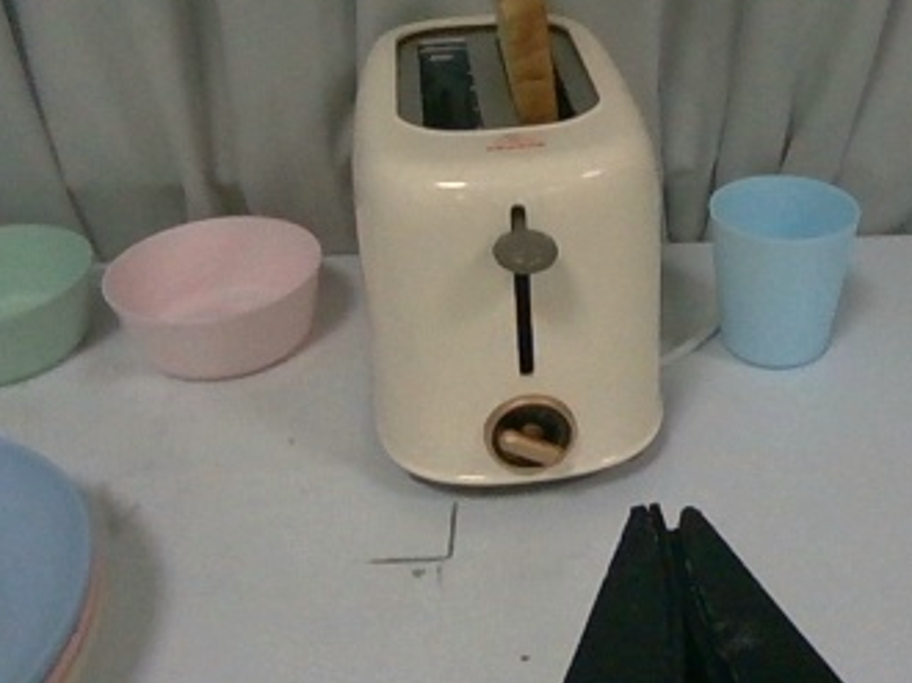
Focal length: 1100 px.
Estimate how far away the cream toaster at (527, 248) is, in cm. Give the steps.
Actual span ~ 12.4 cm
Opposite edges: (363, 261), (657, 239)
Apparent span = sqrt((657 - 363)**2 + (261 - 239)**2) = 295 px
Depth = focal length * actual span / apparent span = 1100 * 12.4 / 295 = 46.2 cm
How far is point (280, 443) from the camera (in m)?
0.539
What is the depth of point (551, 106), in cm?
49.2
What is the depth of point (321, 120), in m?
0.633
